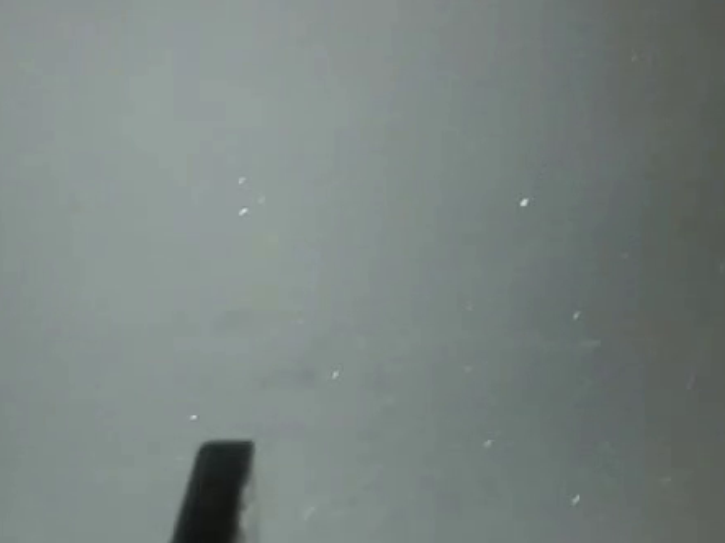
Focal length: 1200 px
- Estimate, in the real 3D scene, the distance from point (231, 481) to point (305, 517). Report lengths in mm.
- I get 426 mm.
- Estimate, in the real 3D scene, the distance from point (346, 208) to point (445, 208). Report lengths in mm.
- I get 44 mm.
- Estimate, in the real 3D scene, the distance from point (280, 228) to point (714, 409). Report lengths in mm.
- I get 230 mm.
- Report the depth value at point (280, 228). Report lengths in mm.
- Somewhere near 513 mm.
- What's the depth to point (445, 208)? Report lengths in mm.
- Maybe 522 mm.
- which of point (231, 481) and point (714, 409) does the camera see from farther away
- The more distant is point (714, 409).
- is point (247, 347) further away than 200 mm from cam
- Yes.
